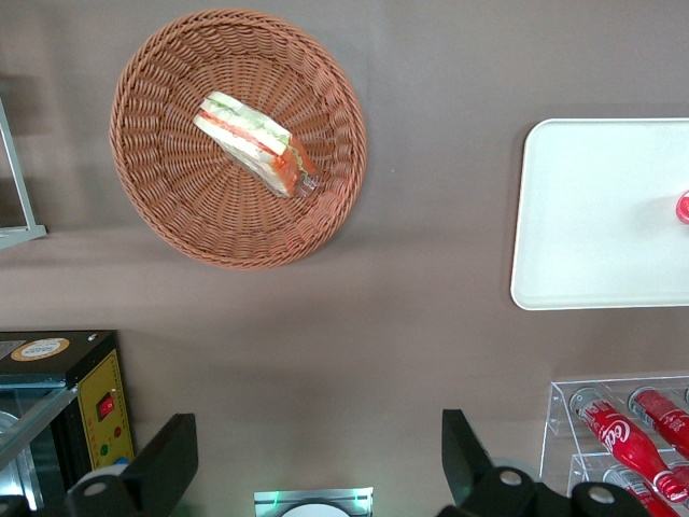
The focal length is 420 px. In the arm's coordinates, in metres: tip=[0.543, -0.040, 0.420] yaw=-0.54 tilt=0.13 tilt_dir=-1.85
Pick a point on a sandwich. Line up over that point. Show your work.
Sandwich: pixel (253, 140)
Where the gripper would land: (325, 220)
Error right in the picture ~ -0.072 m
Error up in the picture ~ 0.097 m
Picture right, in the arm's axes = (cos(yaw), sin(yaw)) = (cos(-0.54), sin(-0.54)) = (0.858, -0.514)
Picture up, in the arm's axes = (-sin(yaw), cos(yaw)) = (0.514, 0.858)
Move = error right * picture right + error up * picture up = -0.072 * (0.858, -0.514) + 0.097 * (0.514, 0.858) = (-0.012, 0.120) m
Target = tip + move = (0.543, -0.040) + (-0.012, 0.120) = (0.531, 0.080) m
Length of the move = sqrt((-0.012)**2 + 0.120**2) = 0.121 m
Lined up before the move (within 0.02 m)? 0.121 >= 0.02, so no
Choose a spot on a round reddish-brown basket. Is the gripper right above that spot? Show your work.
Round reddish-brown basket: pixel (194, 215)
Where the gripper would land: (325, 220)
Error right in the picture ~ -0.173 m
Error up in the picture ~ 0.002 m
Picture right, in the arm's axes = (cos(yaw), sin(yaw)) = (cos(-0.54), sin(-0.54)) = (0.858, -0.514)
Picture up, in the arm's axes = (-sin(yaw), cos(yaw)) = (0.514, 0.858)
Move = error right * picture right + error up * picture up = -0.173 * (0.858, -0.514) + 0.002 * (0.514, 0.858) = (-0.147, 0.091) m
Target = tip + move = (0.543, -0.040) + (-0.147, 0.091) = (0.396, 0.051) m
Length of the move = sqrt((-0.147)**2 + 0.091**2) = 0.173 m
Lined up (within 0.02 m)? 0.173 >= 0.02, so no
